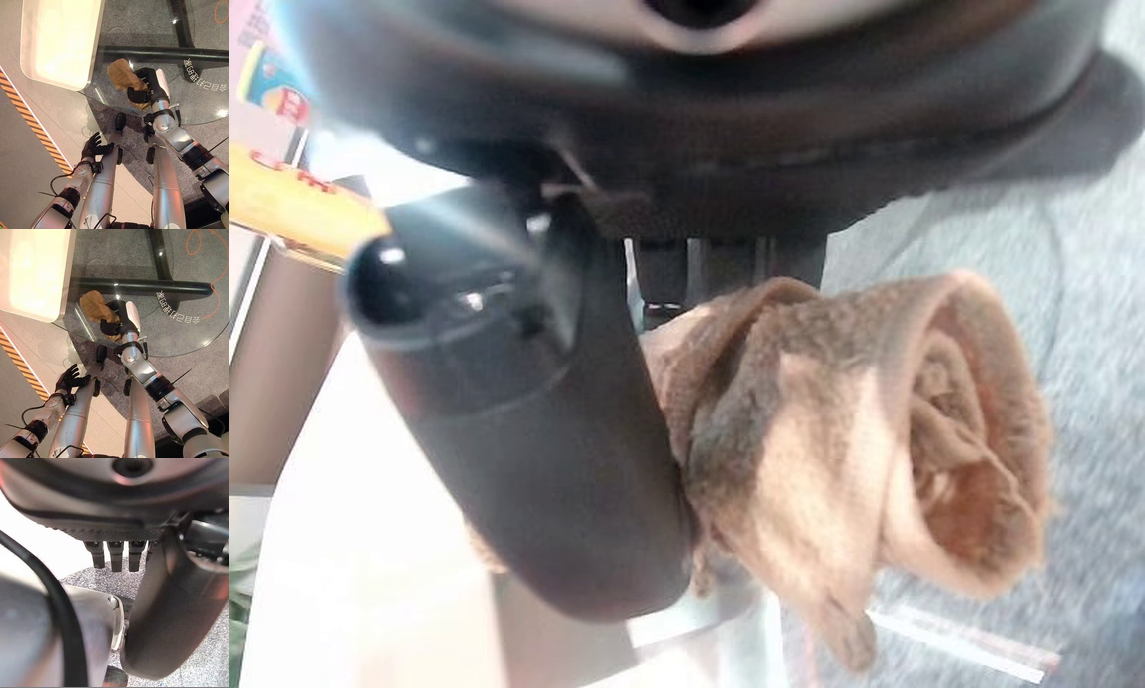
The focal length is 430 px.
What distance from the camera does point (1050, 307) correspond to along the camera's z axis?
15.38 inches

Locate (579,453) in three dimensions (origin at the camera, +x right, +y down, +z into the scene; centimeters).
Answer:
(-1.5, 1.3, 6.2)

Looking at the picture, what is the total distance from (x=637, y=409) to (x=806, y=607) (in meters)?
0.042

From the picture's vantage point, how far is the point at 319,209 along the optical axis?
393mm

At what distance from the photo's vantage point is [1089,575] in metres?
0.334

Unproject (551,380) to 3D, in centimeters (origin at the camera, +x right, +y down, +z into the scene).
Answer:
(-1.7, 0.3, 5.5)

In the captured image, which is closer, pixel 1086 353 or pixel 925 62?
pixel 925 62

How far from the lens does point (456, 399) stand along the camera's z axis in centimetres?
5.3

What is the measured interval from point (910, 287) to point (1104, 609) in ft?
1.425

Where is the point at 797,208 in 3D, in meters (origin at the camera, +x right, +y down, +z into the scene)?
(0.017, -0.022, 0.064)

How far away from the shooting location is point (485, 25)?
38 mm

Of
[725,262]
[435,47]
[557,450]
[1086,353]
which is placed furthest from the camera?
[1086,353]

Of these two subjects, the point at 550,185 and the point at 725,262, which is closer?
the point at 550,185

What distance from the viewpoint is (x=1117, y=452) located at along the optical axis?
34.0cm

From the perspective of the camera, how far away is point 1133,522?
325mm

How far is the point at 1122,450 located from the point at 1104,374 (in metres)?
0.062

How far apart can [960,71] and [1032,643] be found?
470 mm

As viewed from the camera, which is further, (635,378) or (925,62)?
(635,378)

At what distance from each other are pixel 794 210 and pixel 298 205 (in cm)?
49.2

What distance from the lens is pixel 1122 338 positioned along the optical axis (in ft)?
1.155

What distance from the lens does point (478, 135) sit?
1.95 inches

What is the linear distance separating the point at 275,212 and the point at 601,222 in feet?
1.552

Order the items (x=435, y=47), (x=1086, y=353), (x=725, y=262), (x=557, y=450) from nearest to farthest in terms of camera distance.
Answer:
(x=435, y=47) < (x=557, y=450) < (x=725, y=262) < (x=1086, y=353)
